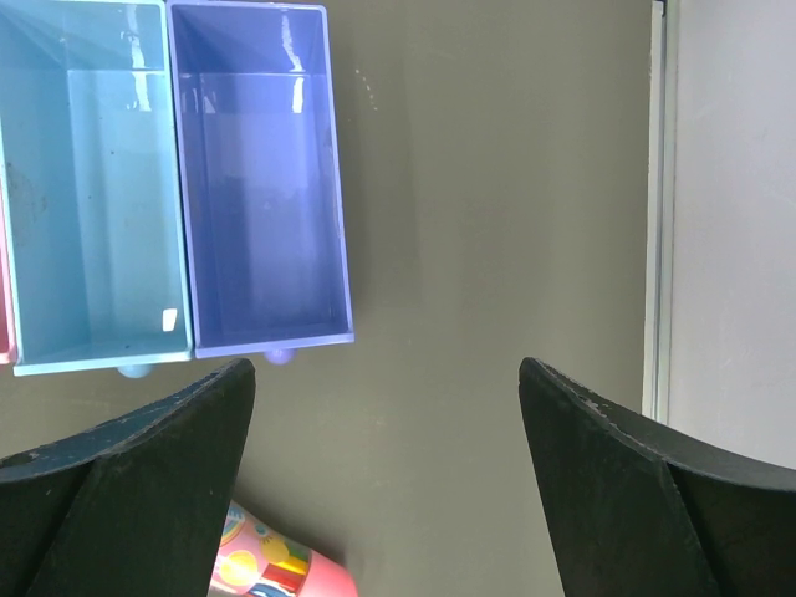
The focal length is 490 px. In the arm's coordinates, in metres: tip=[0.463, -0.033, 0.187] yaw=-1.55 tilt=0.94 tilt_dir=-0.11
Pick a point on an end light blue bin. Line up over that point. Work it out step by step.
End light blue bin: pixel (90, 177)
Spot straight below the gripper: (342, 346)
Error right in the image ~ -0.149 m
Error up in the image ~ 0.098 m
Image right, in the arm's axes = (cos(yaw), sin(yaw)) = (cos(-1.55), sin(-1.55)) = (0.021, -1.000)
Image up, in the arm's axes = (-sin(yaw), cos(yaw)) = (1.000, 0.021)
Move = error right * image right + error up * image up = -0.149 * (0.021, -1.000) + 0.098 * (1.000, 0.021) = (0.095, 0.151) m
New position = tip + move = (0.463, -0.033) + (0.095, 0.151) = (0.558, 0.118) m
Distance to move = sqrt(0.095**2 + 0.151**2) = 0.178 m
Lined up already (within 0.02 m)? 0.178 >= 0.02, so no
